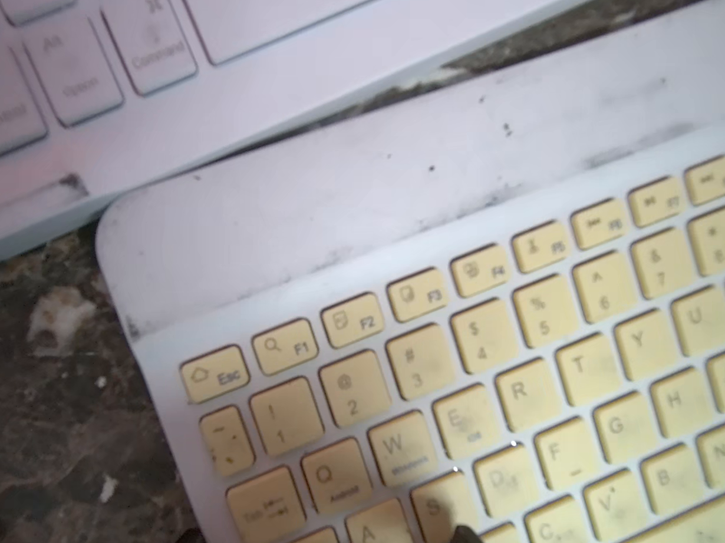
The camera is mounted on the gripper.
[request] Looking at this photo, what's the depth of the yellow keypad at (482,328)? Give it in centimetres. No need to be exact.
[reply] It's roughly 9cm from the lens.
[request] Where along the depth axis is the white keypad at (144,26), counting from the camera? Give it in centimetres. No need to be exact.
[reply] About 9cm.
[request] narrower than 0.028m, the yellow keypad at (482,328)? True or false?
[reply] True
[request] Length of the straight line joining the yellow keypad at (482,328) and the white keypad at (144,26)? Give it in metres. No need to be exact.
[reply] The distance is about 0.10m.
